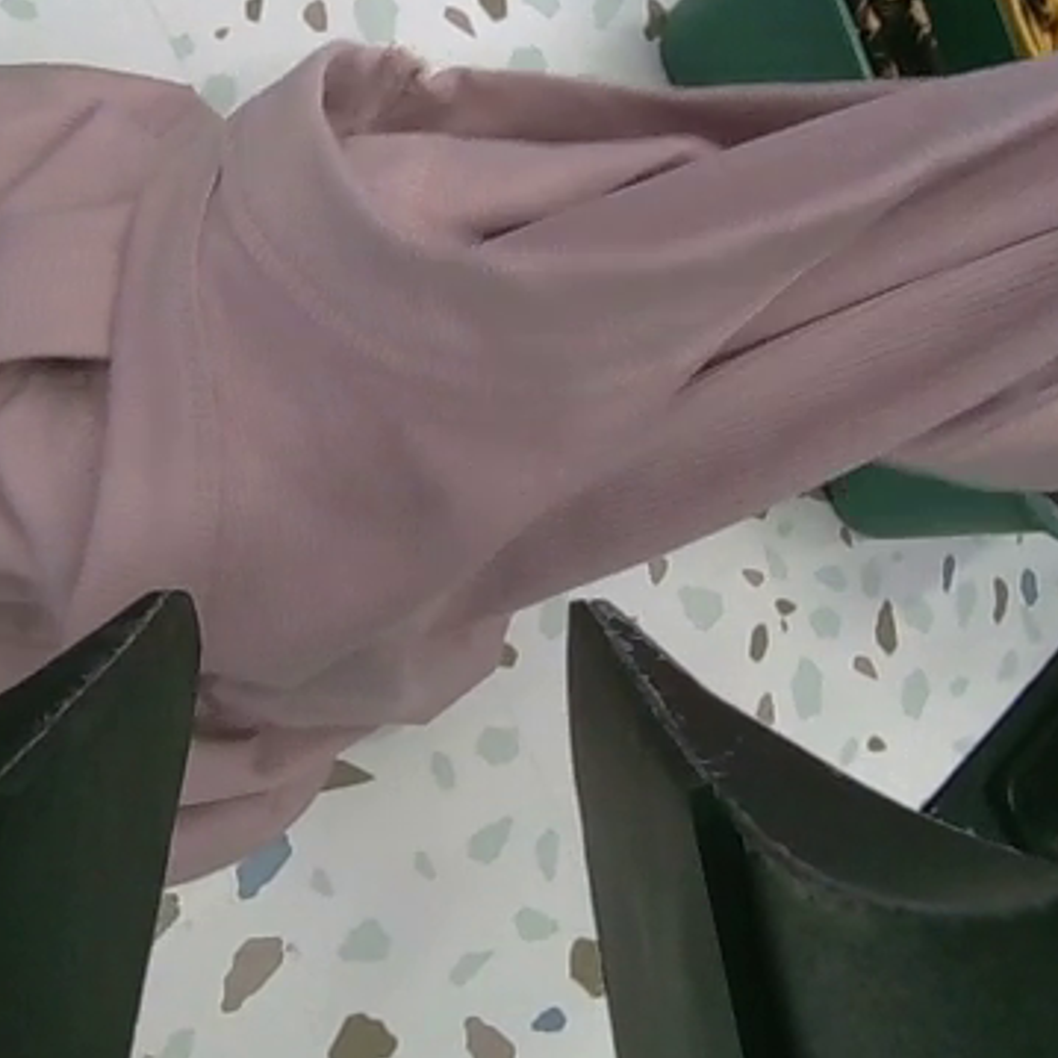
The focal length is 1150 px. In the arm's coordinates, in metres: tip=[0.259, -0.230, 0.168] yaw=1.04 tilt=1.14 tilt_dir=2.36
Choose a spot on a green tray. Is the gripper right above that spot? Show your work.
Green tray: pixel (767, 22)
Spot straight below the gripper: (93, 659)
Error right in the image ≈ 0.192 m
Error up in the image ≈ 0.208 m
Image right, in the arm's axes = (cos(yaw), sin(yaw)) = (cos(1.04), sin(1.04)) = (0.506, 0.862)
Image up, in the arm's axes = (-sin(yaw), cos(yaw)) = (-0.862, 0.506)
Move = error right * image right + error up * image up = 0.192 * (0.506, 0.862) + 0.208 * (-0.862, 0.506) = (-0.082, 0.271) m
Goal = tip + move = (0.259, -0.230) + (-0.082, 0.271) = (0.177, 0.041) m
Distance to move = sqrt((-0.082)^2 + 0.271^2) = 0.283 m
Lined up (within 0.02 m)? 0.283 >= 0.02, so no
